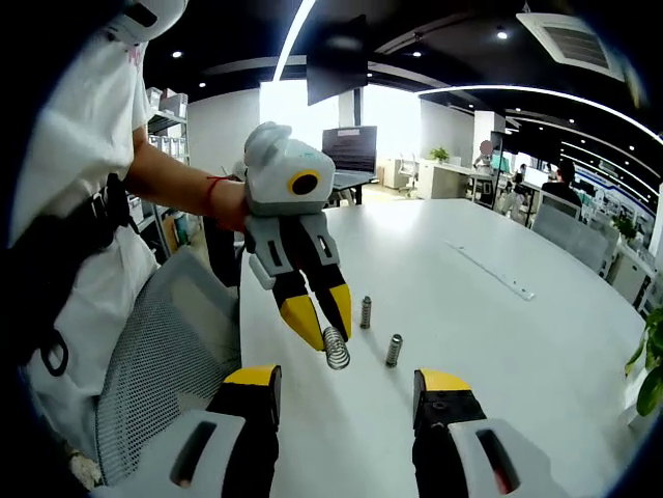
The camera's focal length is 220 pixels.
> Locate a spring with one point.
x=337, y=350
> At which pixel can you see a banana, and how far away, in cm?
I can't see the banana here.
